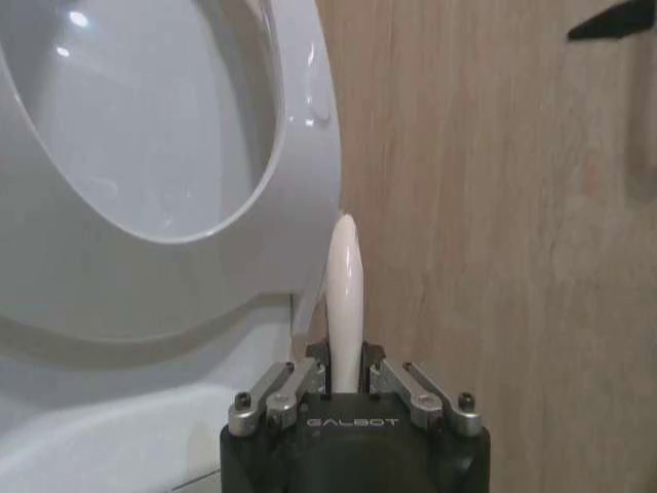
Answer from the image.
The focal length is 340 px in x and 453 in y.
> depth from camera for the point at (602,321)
17 in
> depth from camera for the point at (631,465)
16 in
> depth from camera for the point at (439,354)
23 in
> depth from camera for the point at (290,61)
13 in
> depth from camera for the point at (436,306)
23 in
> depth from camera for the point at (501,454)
20 in
